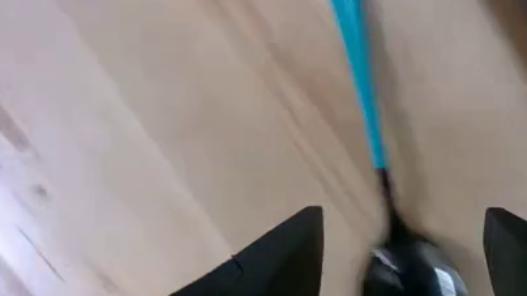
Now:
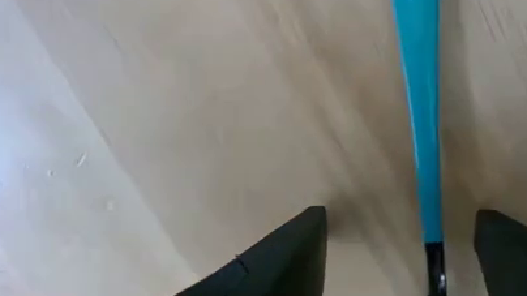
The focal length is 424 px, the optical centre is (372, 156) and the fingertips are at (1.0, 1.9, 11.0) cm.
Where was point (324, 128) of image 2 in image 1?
[287, 109]
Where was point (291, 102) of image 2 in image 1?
[262, 94]
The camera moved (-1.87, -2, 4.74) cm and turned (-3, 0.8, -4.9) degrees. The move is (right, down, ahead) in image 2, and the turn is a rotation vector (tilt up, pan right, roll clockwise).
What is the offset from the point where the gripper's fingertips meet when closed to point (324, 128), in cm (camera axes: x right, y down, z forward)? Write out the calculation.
Match in image 1: (287, 109)
Lens distortion: small
Without the rotation = (287, 109) rotated by (3, -0.8, 4.9) degrees = (285, 79)
Disparity in y = 79 - 128 = -49 px
Pixels from centre = 79 - 156 = -77 px
Depth = (focal length · move down - pixels from centre · move ahead) / disparity = (424 · (-2) - (-77) · 4.74) / (-49) = (-848 - (-364.98)) / (-49) = -483.02 / (-49) = 9.9 cm
Right of the camera = (x - centre x) · depth / focal length = (324 - 372) · 9.9 / 424 = -1.1 cm
Down from the camera = (y - centre y) · depth / focal length = (128 - 156) · 9.9 / 424 = -0.7 cm
Offset = (right, down, depth) - fingertips = (-1.1, -0.7, 9.9) - (1.0, 1.9, 11.0) = (-2.1, -2.6, -1.1) cm
Is that point where the fingertips would close? no
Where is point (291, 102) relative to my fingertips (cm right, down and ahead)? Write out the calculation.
Match in image 1: (262, 94)
Lens distortion: small
Without the rotation = (262, 94) rotated by (3, -0.8, 4.9) degrees = (261, 61)
Disparity in y = 61 - 102 = -41 px
Pixels from centre = 61 - 156 = -95 px
Depth = (focal length · move down - pixels from centre · move ahead) / disparity = (424 · (-2) - (-95) · 4.74) / (-41) = (-848 - (-450.3)) / (-41) = -397.7 / (-41) = 9.7 cm
Right of the camera = (x - centre x) · depth / focal length = (291 - 372) · 9.7 / 424 = -1.9 cm
Down from the camera = (y - centre y) · depth / focal length = (102 - 156) · 9.7 / 424 = -1.2 cm
Offset = (right, down, depth) - fingertips = (-1.9, -1.2, 9.7) - (1.0, 1.9, 11.0) = (-2.9, -3.1, -1.3) cm
Is that point where the fingertips would close? no
